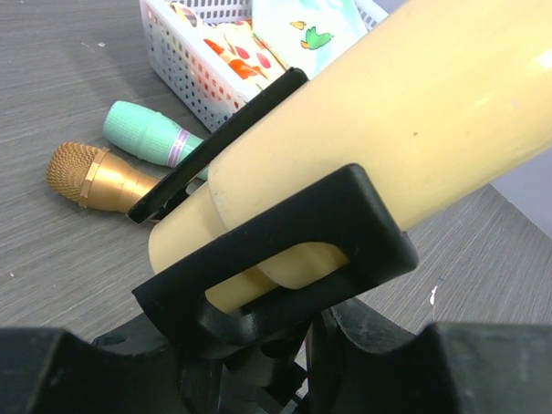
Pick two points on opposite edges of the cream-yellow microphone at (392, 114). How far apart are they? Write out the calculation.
Physical span ≈ 3.2 cm
Edge pixels: (354, 47), (445, 206)
Span in the image = sqrt((445 - 354)^2 + (206 - 47)^2) = 183 px
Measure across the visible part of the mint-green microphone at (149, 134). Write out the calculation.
Physical span ≈ 4.4 cm
Edge pixels: (137, 158), (161, 114)
Span in the image = sqrt((161 - 137)^2 + (158 - 114)^2) = 50 px
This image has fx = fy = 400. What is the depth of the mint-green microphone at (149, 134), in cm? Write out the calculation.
Distance from the camera = focal length * physical span / span in the image = 400 * 4.4 / 50 = 35.2 cm
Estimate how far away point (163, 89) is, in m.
0.434
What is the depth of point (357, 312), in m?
0.093
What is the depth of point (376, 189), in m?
0.065
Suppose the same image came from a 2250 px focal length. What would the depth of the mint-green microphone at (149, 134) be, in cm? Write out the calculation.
Distance from the camera = focal length * physical span / span in the image = 2250 * 4.4 / 50 = 198.0 cm
